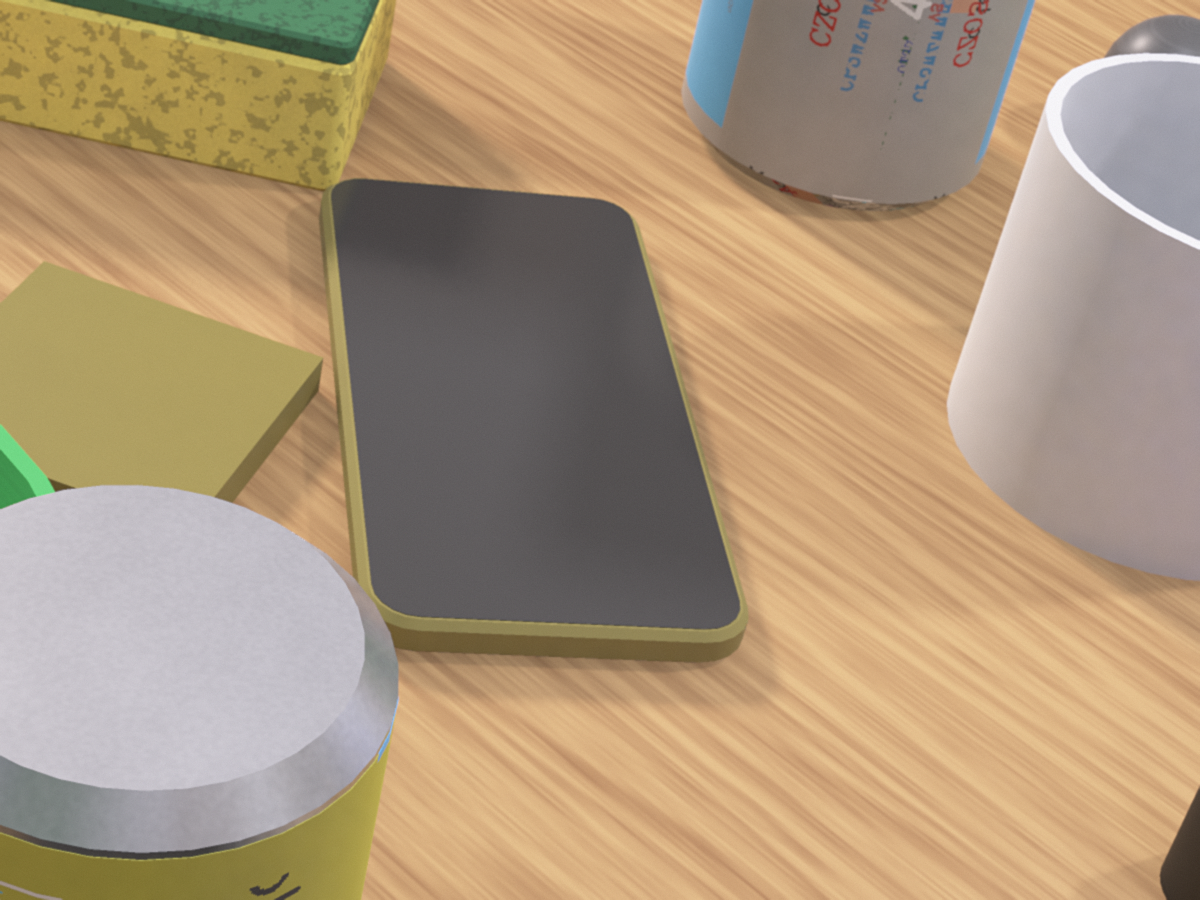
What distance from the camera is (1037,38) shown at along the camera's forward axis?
0.70 meters

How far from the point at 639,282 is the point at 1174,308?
0.13 m

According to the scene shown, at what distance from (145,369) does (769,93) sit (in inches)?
7.18

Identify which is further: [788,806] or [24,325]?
[24,325]

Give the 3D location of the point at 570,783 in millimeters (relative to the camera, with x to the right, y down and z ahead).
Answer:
(-5, 59, 425)

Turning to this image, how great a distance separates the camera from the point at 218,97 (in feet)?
1.81

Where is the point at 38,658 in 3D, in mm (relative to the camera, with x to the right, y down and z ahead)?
(-55, 20, 234)

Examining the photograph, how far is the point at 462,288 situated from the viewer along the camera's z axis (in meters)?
0.53

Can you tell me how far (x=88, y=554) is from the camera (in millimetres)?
247

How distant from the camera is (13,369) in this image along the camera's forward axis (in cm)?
47.5

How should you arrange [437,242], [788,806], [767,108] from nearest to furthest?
[788,806] → [437,242] → [767,108]

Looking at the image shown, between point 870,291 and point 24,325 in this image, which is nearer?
point 24,325

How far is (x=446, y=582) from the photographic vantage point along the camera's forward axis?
44.9cm

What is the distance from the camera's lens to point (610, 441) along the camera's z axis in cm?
49.4

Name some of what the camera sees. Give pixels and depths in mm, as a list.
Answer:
- phone (519, 429): 491 mm

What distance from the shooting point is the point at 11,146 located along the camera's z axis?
0.56 m

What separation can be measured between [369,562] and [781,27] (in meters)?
0.20

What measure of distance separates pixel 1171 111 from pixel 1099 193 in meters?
0.07
